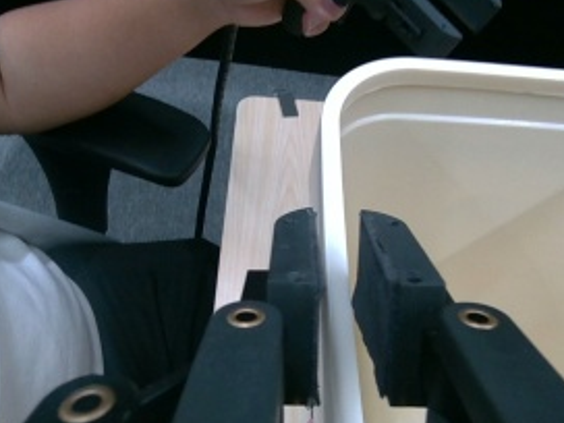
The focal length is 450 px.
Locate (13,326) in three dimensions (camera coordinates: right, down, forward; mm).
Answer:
(-199, 85, 338)

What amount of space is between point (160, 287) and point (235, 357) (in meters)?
0.480

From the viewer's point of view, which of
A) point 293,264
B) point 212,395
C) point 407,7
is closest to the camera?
point 212,395

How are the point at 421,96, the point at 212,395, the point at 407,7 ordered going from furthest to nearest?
the point at 407,7
the point at 421,96
the point at 212,395

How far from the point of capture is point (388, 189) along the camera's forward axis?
20.8cm

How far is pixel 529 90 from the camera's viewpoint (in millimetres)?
178

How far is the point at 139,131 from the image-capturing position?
45.6 centimetres

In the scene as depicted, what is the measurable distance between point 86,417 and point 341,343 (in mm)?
50

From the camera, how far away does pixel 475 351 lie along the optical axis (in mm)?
61

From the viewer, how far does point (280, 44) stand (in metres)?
1.285

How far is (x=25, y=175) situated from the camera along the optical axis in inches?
48.76

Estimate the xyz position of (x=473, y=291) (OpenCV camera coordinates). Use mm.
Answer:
(112, 47, 259)

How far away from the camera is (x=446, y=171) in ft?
0.679

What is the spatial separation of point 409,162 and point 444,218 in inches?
1.74

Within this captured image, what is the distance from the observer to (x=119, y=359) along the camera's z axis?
44.9 cm

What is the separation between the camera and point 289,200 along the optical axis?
505 mm

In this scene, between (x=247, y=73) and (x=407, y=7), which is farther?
(x=247, y=73)

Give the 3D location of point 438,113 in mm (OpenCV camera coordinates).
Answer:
(66, -41, 187)

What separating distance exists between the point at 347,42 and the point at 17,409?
1.174 meters

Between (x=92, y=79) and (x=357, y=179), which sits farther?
(x=92, y=79)

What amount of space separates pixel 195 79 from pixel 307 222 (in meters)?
1.498

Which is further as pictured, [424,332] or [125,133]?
[125,133]

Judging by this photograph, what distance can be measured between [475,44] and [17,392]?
1358 millimetres
